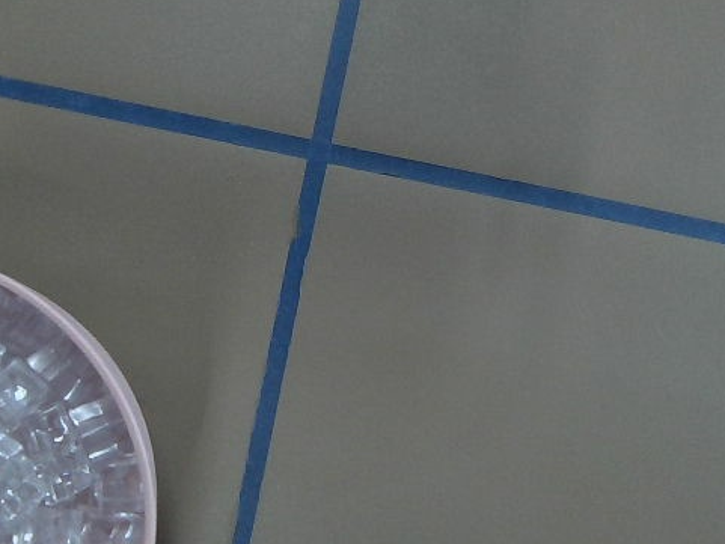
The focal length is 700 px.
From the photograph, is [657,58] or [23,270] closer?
[23,270]

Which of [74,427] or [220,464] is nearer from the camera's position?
[74,427]

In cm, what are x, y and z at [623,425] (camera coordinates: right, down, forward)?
(13.2, 7.8, 35.9)

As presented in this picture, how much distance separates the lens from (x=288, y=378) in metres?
0.35

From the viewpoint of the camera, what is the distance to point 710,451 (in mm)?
362

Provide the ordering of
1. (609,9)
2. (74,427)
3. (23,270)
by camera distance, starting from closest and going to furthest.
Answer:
(74,427) < (23,270) < (609,9)

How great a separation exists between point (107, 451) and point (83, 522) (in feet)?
0.11

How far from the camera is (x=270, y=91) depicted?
34.6 centimetres

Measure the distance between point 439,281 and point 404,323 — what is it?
2.7 centimetres

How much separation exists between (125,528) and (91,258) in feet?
0.43

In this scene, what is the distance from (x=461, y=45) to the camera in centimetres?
35.3

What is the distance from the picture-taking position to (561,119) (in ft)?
1.17

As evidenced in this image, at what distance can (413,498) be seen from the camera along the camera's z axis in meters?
0.35

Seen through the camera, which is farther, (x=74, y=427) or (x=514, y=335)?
(x=514, y=335)

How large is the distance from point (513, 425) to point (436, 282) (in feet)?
0.27

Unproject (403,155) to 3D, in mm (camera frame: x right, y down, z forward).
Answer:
(20, -58, 351)

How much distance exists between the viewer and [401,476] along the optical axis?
351mm

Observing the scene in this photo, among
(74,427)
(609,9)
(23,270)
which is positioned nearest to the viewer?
(74,427)

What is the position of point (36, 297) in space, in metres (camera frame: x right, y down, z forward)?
(-0.118, 0.009, 0.247)

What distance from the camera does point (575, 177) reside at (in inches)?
14.06

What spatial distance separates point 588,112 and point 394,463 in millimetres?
202

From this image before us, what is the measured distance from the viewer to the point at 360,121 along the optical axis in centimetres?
34.9

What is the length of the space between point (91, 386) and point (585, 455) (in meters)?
0.24
